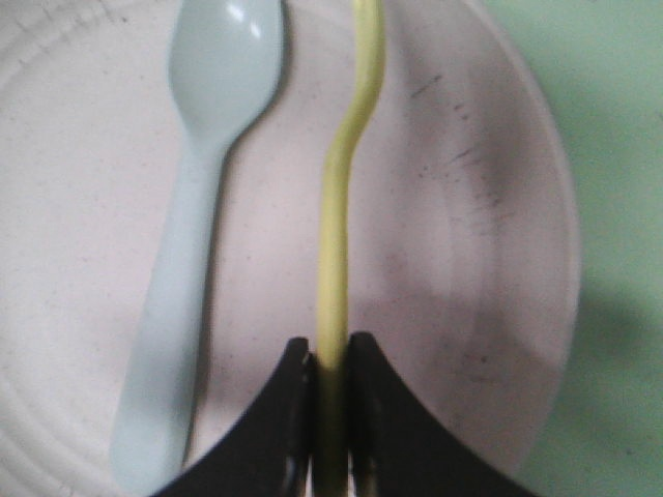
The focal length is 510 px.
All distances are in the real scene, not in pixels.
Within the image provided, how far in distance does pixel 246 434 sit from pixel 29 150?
0.117 metres

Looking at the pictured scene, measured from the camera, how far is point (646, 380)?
0.528 ft

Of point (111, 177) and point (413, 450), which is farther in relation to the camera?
point (111, 177)

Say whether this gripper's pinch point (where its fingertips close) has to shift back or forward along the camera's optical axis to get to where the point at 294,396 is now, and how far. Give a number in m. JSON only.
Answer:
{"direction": "back", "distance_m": 0.030}

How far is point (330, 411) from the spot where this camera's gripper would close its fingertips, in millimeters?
21

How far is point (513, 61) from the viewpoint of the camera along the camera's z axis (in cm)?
13.3

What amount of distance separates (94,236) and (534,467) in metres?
0.151

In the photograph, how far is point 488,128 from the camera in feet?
0.473

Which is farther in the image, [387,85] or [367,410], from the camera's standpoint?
[387,85]

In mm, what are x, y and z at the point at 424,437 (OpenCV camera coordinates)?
(14, 29, 74)

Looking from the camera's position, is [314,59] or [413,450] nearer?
[413,450]

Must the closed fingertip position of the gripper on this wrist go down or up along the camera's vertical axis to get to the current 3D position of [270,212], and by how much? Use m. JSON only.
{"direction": "up", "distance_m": 0.039}

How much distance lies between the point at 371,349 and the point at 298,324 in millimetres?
51

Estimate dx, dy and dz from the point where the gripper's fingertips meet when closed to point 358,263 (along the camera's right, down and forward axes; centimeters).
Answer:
(0.6, -2.4, 3.7)

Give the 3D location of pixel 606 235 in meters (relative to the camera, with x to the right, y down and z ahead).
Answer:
(0.086, 0.000, 0.160)

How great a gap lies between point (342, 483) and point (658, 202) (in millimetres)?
132

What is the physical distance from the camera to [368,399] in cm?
8.5

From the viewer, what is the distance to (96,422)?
5.89 inches

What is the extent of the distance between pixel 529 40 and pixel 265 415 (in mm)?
137

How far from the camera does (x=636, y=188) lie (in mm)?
159

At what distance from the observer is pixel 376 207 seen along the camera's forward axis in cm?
15.3

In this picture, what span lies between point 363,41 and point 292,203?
50 mm

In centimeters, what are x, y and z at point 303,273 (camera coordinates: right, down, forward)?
(-0.8, 1.1, 15.2)

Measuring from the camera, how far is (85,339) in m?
0.150

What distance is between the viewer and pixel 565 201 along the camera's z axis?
0.438ft
